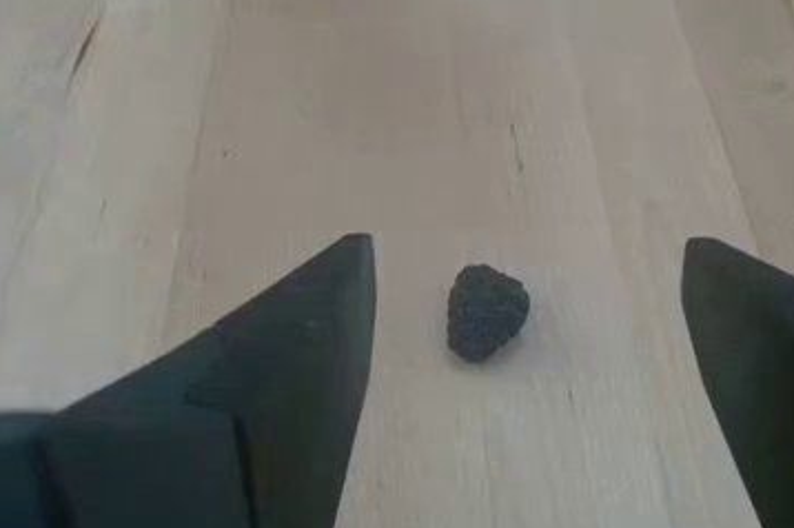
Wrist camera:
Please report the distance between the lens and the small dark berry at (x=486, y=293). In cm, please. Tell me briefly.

The camera sees the small dark berry at (x=486, y=293) at a depth of 21 centimeters.

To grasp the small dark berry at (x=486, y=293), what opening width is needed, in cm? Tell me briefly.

The physical width of the small dark berry at (x=486, y=293) comes out to 2 centimeters.

